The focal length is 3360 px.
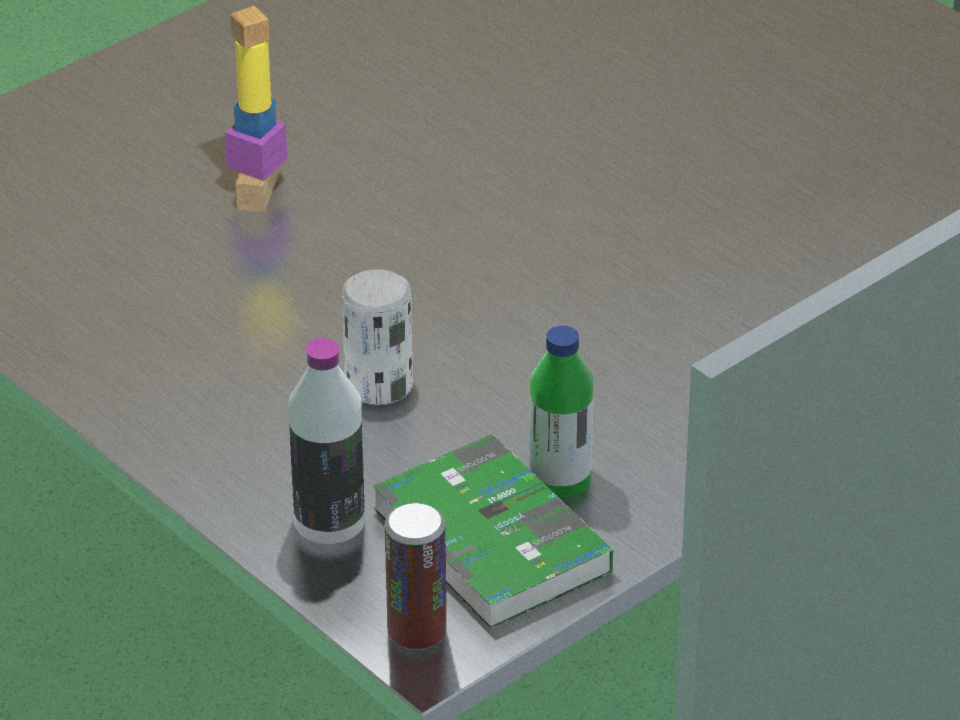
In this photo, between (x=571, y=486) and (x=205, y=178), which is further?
(x=205, y=178)

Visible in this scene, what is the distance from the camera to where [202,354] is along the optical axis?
3.319 m

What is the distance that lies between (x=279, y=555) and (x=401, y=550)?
0.690ft

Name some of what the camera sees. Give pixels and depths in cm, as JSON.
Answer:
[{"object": "can", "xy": [378, 336], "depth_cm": 319.8}, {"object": "cube", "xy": [256, 151], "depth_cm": 346.9}]

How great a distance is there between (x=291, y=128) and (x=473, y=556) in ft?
2.443

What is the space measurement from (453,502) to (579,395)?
6.07 inches

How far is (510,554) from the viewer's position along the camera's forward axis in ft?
9.998

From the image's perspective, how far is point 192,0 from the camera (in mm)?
4939

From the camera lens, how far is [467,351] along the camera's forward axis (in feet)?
10.900

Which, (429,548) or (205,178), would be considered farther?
(205,178)

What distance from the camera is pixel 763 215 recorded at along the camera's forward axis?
137.70 inches

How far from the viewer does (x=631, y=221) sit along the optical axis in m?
3.490

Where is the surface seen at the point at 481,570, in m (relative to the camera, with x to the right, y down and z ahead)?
(0.001, 0.190, 3.031)

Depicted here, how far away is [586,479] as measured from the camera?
3.153 meters

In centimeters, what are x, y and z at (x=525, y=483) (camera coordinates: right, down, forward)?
(4.2, 11.5, 312.4)

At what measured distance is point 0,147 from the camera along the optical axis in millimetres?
3595

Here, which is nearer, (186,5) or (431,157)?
(431,157)

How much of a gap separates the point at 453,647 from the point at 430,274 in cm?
54.8
